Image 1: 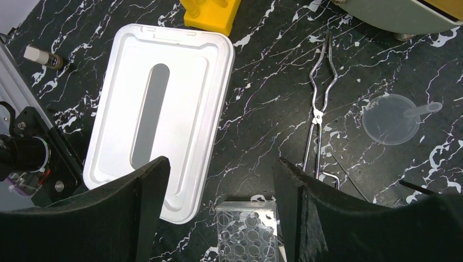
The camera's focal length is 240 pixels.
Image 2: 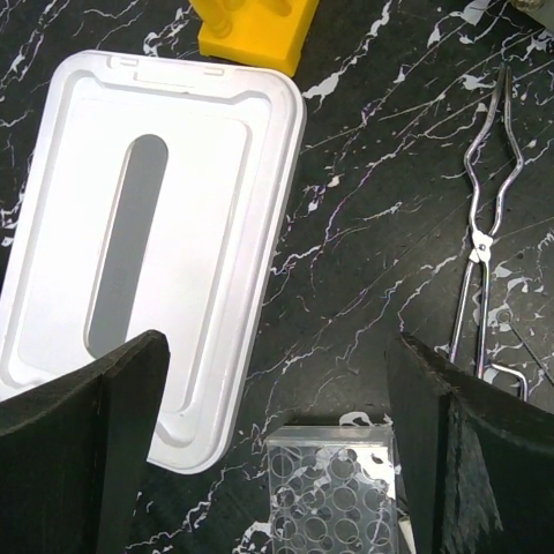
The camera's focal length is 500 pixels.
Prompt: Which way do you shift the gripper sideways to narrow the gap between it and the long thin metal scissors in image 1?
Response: Right

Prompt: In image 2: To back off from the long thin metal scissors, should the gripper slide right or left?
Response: Left

